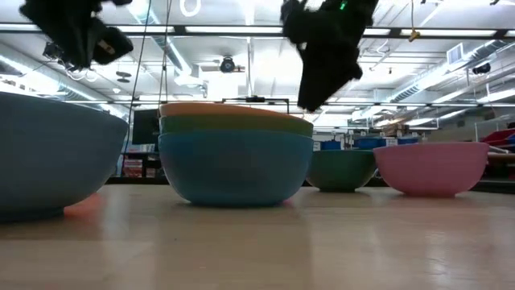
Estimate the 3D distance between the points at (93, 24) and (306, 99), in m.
0.288
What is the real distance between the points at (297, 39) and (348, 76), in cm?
9.6
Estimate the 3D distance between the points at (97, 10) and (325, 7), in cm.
30.5
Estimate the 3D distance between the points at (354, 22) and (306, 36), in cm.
7.7
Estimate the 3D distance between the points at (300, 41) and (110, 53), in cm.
29.4
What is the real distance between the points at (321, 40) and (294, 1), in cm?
7.6
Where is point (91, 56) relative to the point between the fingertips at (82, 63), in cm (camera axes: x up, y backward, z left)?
1.1, -1.2, -0.3
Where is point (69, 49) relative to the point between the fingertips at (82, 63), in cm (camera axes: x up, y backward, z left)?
1.3, 0.7, 1.0
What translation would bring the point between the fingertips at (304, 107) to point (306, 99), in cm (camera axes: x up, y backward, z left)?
0.7, 2.3, 0.2
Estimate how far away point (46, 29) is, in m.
0.297
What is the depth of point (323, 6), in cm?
34.3
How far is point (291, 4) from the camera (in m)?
0.347
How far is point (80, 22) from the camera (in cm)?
33.9
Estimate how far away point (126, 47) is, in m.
0.408
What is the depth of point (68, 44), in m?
0.297
